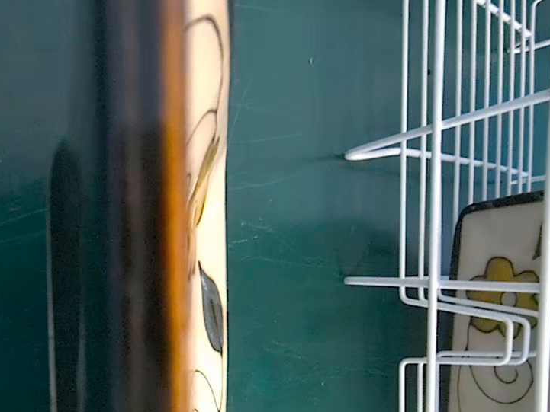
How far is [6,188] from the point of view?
0.18m

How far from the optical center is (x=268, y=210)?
310 millimetres

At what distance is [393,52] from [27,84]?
11.06 inches

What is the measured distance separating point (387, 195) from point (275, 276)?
13.0cm

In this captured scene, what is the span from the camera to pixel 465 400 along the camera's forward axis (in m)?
0.41

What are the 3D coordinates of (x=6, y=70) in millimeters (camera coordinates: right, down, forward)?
(-100, -50, 188)

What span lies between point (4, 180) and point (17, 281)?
3.6 centimetres

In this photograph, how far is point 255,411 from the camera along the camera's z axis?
290mm

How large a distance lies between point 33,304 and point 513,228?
0.32 m

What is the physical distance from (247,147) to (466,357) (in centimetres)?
20.1

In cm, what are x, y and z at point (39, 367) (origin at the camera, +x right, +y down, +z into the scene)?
(-9.1, 5.8, 18.2)

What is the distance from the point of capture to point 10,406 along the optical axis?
17.0 cm

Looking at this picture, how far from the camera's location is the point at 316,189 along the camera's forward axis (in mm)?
348

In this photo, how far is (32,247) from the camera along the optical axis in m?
0.19

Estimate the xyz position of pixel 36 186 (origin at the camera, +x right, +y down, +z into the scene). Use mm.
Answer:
(-91, -10, 191)

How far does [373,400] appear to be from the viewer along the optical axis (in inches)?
15.36

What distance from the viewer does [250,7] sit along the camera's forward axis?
0.31 m
